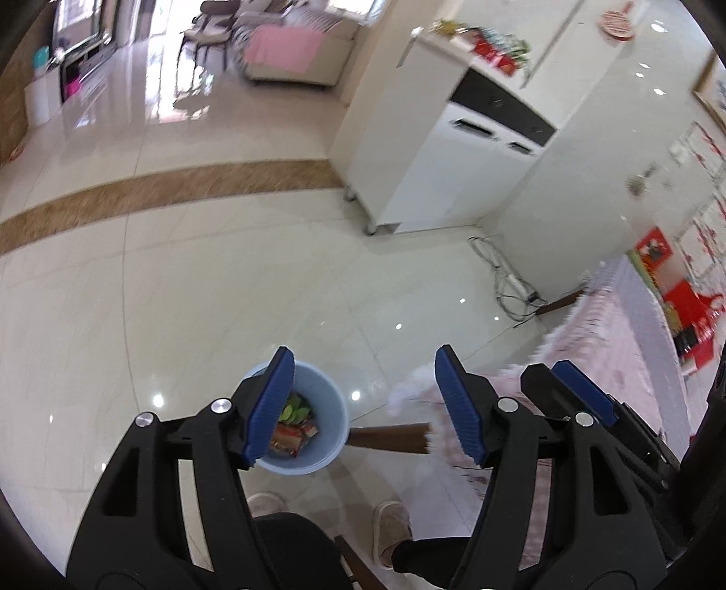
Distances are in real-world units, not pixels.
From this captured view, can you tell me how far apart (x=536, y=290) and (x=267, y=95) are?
2.400 m

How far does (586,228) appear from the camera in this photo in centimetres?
112.4

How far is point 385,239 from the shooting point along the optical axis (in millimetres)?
1269

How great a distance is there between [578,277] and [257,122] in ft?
6.955

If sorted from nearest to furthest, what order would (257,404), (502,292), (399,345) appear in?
(257,404) → (399,345) → (502,292)

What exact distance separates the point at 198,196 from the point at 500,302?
5.066 ft

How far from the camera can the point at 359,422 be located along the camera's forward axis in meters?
0.773

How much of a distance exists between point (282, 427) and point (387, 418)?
35.5 cm

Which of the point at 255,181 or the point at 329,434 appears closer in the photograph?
the point at 329,434

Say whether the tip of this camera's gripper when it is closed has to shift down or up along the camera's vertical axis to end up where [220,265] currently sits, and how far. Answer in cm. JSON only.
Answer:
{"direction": "up", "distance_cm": 8.5}

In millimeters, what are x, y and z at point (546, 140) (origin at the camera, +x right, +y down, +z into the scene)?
(967, -743, 1125)

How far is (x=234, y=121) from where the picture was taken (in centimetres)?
140.7

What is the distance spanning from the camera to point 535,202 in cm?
134.7

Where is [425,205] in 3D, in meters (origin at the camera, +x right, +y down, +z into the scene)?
(0.273, -0.337, 1.217)

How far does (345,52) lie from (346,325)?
2299mm

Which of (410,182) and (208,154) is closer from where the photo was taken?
(410,182)

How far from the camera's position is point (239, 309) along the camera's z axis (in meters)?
0.820

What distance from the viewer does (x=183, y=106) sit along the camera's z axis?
134.6 centimetres

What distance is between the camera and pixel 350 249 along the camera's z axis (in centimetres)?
115.0

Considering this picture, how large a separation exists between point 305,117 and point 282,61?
66.1 cm

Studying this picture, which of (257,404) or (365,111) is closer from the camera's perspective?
(257,404)

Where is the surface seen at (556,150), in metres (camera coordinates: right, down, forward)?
(1.053, -0.709, 1.153)

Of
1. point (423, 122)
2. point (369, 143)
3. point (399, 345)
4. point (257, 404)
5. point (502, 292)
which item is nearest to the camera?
point (257, 404)

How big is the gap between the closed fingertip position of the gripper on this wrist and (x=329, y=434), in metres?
0.542

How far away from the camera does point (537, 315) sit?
4.777ft

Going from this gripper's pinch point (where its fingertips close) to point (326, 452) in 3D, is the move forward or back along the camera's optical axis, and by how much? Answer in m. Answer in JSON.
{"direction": "forward", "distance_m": 0.366}

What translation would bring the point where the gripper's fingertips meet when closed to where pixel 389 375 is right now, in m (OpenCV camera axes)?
(0.084, 0.286, 0.772)
